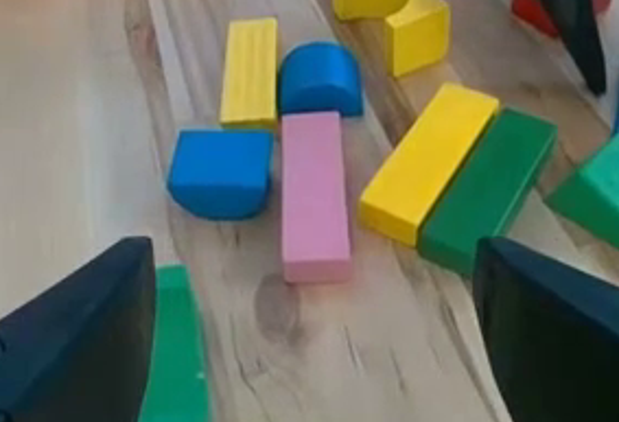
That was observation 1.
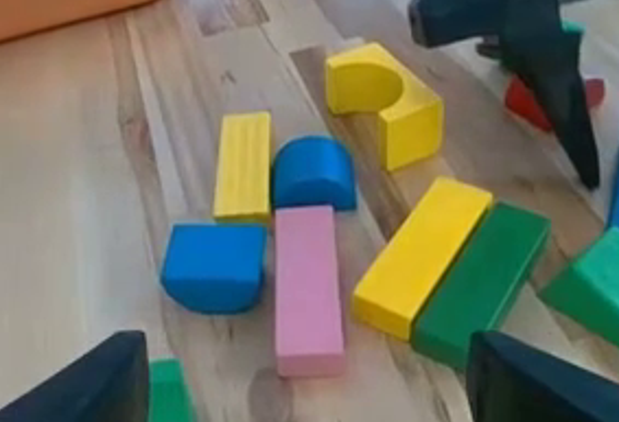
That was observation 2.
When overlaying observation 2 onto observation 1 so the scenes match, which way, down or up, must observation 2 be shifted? up
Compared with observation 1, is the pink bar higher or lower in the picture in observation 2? lower
